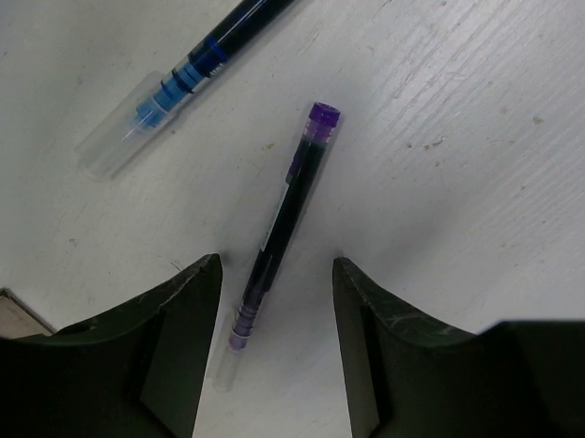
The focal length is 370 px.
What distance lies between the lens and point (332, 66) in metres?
0.118

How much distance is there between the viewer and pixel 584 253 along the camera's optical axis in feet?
0.469

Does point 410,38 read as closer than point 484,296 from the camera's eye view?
Yes

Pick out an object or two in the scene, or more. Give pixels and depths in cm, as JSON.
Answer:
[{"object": "blue pen", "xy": [197, 66], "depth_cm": 11.3}, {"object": "purple pen", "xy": [282, 231], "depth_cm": 13.9}]

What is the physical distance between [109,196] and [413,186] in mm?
117

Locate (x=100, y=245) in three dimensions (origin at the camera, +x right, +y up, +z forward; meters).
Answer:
(-0.081, -0.011, 0.155)

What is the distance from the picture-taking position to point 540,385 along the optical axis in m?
0.031

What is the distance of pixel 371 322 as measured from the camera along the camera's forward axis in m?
0.083

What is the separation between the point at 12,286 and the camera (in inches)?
6.63

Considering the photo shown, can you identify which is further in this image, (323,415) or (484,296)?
(323,415)

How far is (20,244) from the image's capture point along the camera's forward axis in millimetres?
157

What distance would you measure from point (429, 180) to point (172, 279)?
95mm

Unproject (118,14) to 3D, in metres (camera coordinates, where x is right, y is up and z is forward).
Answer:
(-0.054, 0.064, 0.115)

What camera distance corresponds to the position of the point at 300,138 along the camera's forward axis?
0.126 metres

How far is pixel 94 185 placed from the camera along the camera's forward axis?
5.59 inches

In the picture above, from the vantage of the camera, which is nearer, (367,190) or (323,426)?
(367,190)

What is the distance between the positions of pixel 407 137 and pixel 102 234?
0.414ft
